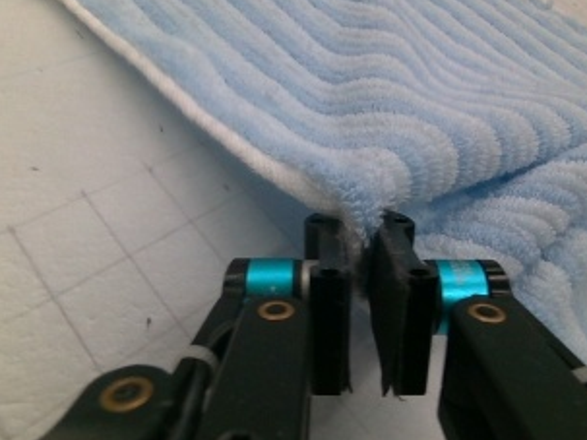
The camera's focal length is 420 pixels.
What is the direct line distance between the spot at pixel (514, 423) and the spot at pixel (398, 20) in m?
The distance is about 0.188 m.
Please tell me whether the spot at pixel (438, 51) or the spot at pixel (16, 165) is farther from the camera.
The spot at pixel (438, 51) is the farther one.
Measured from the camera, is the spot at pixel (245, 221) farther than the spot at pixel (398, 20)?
Nope
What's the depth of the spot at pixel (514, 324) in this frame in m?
About 0.065 m from the camera.
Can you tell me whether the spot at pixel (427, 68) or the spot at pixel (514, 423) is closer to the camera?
It's the spot at pixel (514, 423).
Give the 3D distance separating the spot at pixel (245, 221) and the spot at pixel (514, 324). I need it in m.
They're about 0.082 m apart.
